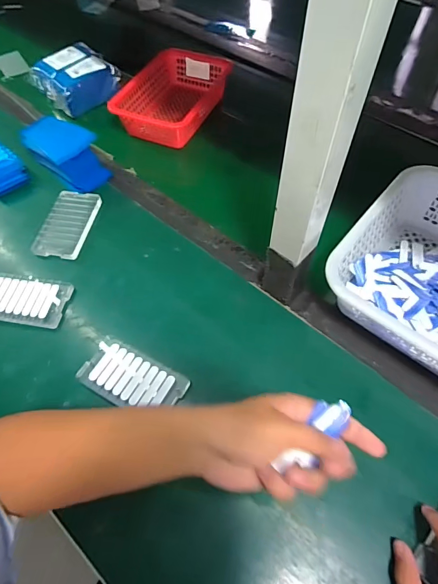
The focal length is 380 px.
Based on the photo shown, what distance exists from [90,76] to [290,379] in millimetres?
678

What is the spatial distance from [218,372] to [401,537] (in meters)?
0.246

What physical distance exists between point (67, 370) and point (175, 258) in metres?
0.207

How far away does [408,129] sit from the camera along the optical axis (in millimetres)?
691

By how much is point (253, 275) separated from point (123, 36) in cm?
79.5

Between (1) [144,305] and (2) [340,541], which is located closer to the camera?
(2) [340,541]

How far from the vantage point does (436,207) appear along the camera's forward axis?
543 millimetres

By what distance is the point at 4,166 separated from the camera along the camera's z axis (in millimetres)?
632

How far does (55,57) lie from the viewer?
75.7 centimetres

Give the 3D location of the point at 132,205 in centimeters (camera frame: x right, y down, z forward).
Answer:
(-14.0, -13.9, 60.5)

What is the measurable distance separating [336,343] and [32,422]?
1.121ft

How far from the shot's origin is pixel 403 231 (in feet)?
1.865

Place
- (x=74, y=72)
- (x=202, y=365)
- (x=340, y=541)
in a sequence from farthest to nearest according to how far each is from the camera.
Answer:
(x=74, y=72) → (x=202, y=365) → (x=340, y=541)

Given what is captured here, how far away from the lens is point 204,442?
308mm

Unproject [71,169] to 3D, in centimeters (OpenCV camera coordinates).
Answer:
(-23.8, -19.8, 60.7)

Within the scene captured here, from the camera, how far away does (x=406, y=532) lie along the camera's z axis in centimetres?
37.1

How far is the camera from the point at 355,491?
39.0 cm

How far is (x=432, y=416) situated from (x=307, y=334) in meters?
0.162

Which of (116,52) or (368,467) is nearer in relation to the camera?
(368,467)

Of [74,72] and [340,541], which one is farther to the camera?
[74,72]

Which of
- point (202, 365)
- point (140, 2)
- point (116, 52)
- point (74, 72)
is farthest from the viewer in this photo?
point (140, 2)

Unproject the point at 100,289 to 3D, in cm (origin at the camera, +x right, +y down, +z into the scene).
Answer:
(-16.4, -0.4, 52.2)

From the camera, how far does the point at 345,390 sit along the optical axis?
44.0 centimetres
